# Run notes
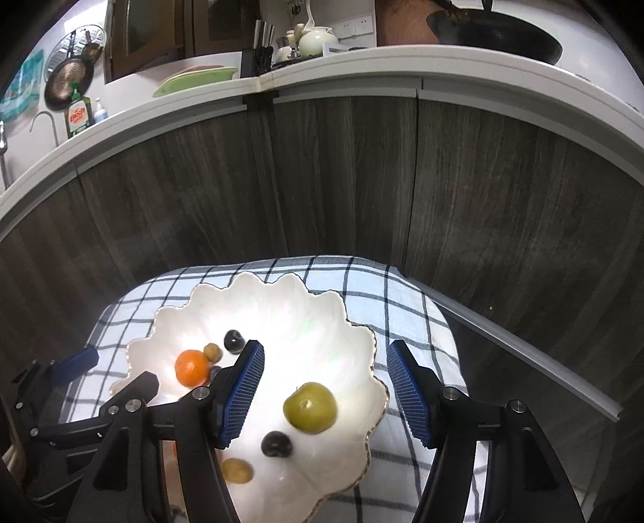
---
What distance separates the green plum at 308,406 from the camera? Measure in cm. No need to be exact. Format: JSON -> {"value_cm": 19}
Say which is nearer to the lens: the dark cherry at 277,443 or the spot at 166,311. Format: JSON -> {"value": "dark cherry at 277,443"}
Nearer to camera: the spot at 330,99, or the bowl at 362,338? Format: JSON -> {"value": "bowl at 362,338"}
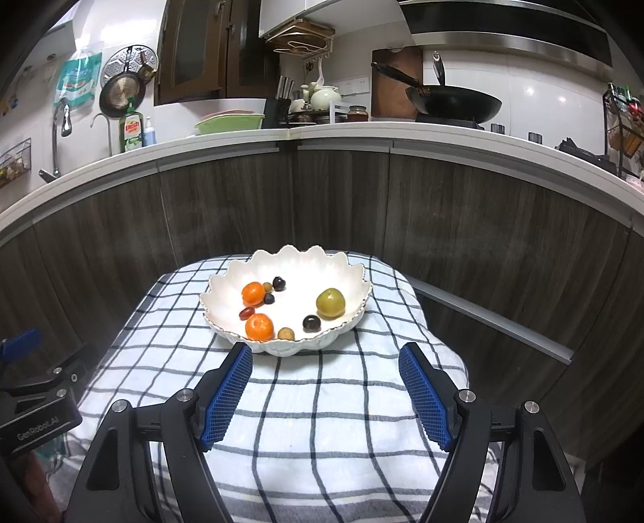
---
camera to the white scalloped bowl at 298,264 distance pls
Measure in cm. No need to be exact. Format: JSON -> {"value_cm": 51}
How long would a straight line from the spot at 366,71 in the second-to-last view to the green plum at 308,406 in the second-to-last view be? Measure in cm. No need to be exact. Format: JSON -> {"value_cm": 41}
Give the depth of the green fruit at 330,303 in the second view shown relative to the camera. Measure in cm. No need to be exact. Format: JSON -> {"value_cm": 39}
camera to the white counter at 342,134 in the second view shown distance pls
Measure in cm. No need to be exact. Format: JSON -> {"value_cm": 57}
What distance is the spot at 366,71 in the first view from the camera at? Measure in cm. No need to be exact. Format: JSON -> {"value_cm": 26}
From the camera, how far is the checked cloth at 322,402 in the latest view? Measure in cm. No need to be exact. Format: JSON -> {"value_cm": 28}
